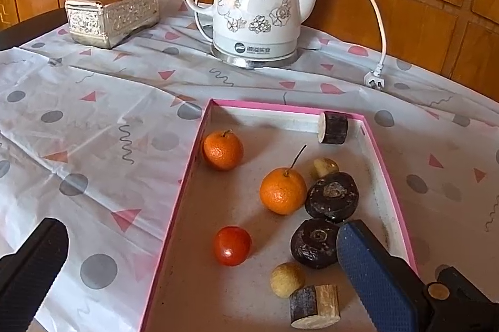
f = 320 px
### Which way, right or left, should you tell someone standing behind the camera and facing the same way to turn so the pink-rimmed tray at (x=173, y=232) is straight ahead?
left

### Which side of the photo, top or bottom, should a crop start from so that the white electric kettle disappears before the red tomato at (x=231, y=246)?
top

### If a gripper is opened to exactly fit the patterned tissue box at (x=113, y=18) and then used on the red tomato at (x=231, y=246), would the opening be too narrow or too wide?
too wide

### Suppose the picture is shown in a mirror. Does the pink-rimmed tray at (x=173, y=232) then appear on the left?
no

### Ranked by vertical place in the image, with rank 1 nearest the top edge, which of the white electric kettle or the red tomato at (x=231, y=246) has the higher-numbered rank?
the red tomato

